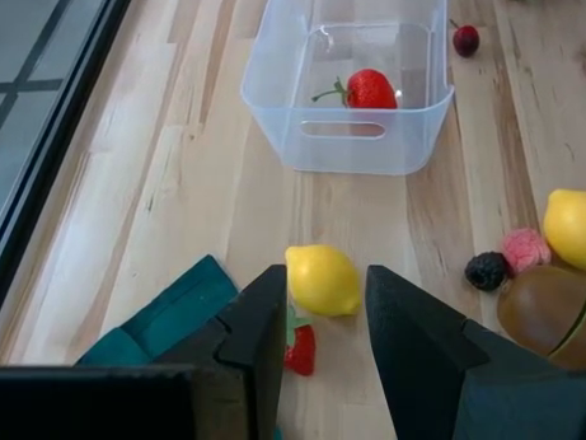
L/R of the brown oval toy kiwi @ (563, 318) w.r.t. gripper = right
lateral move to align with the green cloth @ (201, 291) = left 8 centimeters
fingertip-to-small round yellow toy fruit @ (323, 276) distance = 15 centimeters
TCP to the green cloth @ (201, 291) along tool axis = 17 centimeters
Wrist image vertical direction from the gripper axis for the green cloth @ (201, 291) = down
